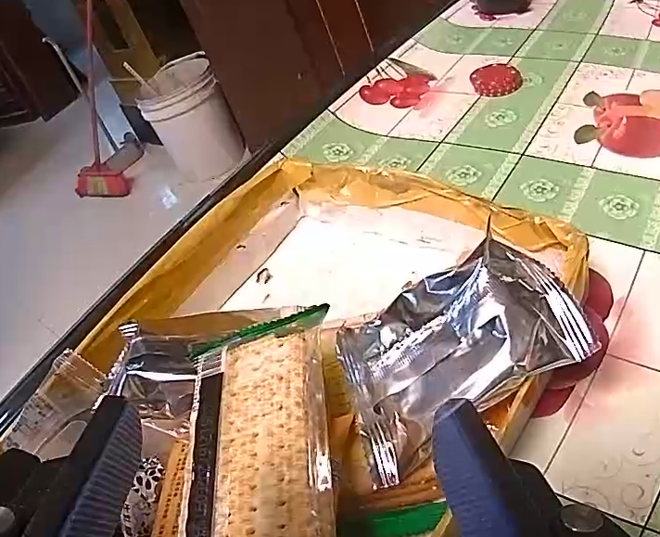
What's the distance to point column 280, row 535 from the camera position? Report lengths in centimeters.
14.6 cm
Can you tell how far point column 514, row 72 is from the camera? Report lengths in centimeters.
40.6 cm
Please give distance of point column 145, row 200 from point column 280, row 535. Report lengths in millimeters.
2075 mm
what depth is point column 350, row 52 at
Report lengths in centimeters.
148.9 cm
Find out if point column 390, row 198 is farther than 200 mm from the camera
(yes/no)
Yes
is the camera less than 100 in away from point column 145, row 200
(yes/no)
Yes
